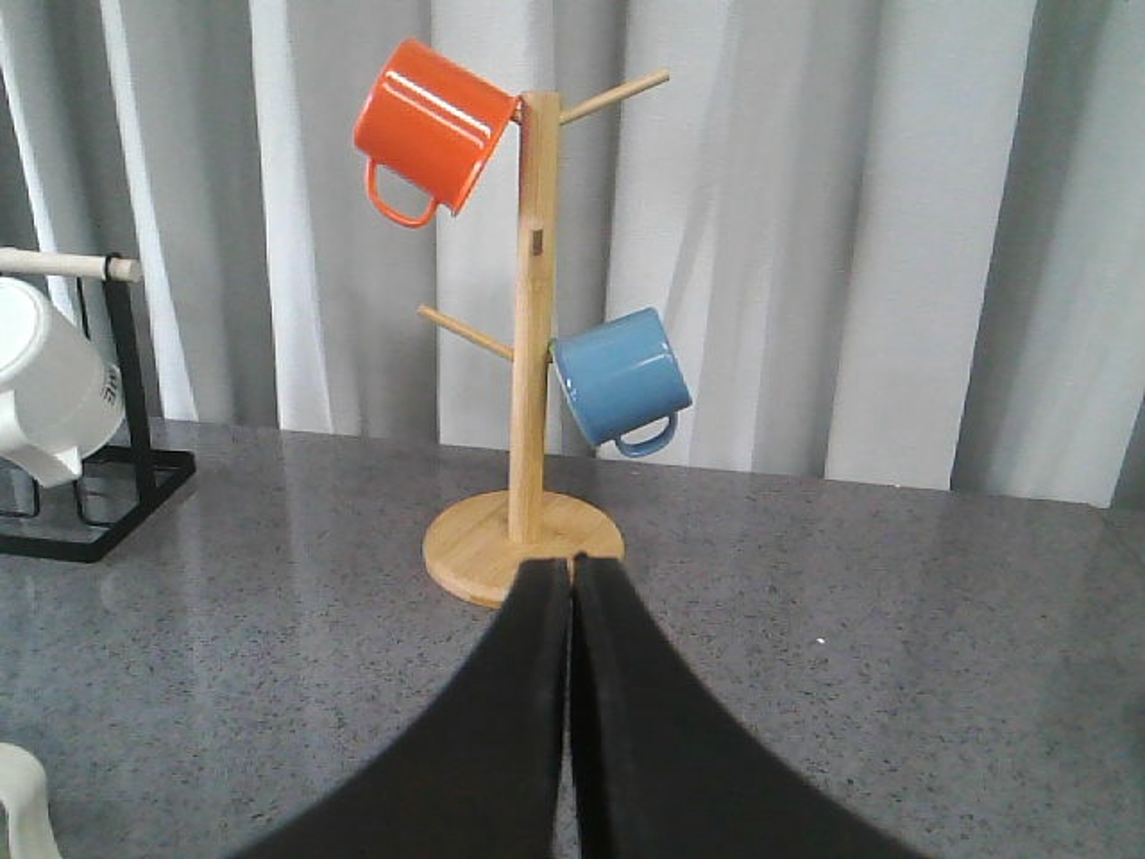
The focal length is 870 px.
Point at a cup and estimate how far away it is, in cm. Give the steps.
Location: (61, 394)
Edges: (61, 314), (61, 482)
Size in the image = 482 − 314 = 168 px
Actual size ≈ 9.9 cm
Depth = focal length × actual size ÷ size in the image = 870 × 9.9 ÷ 168 = 51.3 cm
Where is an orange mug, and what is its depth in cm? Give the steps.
Location: (432, 120)
Edges: (363, 107), (481, 172)
Size in the image = √((481 − 363)² + (172 − 107)²) = 135 px
Actual size ≈ 6.9 cm
Depth = focal length × actual size ÷ size in the image = 870 × 6.9 ÷ 135 = 44.5 cm
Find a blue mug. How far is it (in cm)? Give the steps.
Location: (618, 371)
Edges: (571, 408), (678, 368)
Size in the image = √((678 − 571)² + (408 − 368)²) = 114 px
Actual size ≈ 6.7 cm
Depth = focal length × actual size ÷ size in the image = 870 × 6.7 ÷ 114 = 51.1 cm
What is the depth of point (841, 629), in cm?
52.3
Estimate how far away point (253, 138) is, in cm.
68.1
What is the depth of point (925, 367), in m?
0.650
